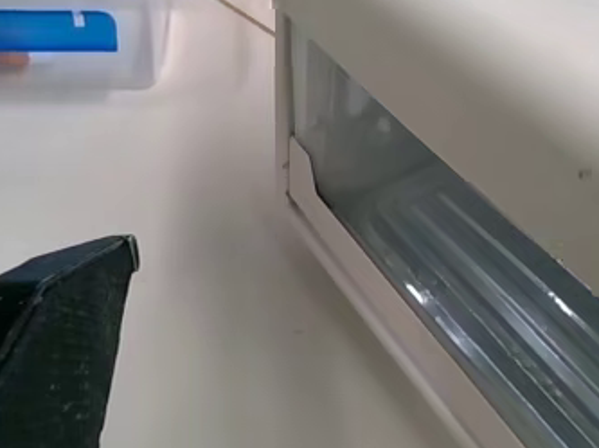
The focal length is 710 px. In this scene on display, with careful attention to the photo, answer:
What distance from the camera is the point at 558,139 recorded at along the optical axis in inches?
3.31

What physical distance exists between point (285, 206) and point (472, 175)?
6.65 inches

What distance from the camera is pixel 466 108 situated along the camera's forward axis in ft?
0.337

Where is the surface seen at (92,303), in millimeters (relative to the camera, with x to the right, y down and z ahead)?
(-25, 9, 87)

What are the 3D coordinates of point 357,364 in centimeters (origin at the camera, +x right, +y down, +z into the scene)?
(2.1, 5.0, 25.2)

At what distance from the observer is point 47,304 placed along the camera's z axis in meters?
0.075

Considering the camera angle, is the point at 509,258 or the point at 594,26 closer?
the point at 594,26

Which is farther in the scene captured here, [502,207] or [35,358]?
[502,207]

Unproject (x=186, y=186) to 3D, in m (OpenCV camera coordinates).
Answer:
(-0.054, -0.018, 0.346)

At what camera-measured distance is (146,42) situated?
393mm

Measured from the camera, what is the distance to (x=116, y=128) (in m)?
0.385

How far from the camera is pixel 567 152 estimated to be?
8.3cm

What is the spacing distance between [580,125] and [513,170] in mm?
16

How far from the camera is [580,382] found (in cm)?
19.8

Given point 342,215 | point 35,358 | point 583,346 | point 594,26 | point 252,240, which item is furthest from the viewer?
point 252,240

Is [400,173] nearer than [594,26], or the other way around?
[594,26]

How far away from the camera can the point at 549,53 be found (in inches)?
3.51

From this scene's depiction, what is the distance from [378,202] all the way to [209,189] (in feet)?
0.353

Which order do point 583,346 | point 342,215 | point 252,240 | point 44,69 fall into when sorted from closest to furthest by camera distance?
point 583,346
point 342,215
point 252,240
point 44,69

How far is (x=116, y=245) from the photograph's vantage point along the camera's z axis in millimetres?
95

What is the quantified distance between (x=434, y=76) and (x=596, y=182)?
1.44 inches

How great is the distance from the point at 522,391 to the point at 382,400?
2.20 inches
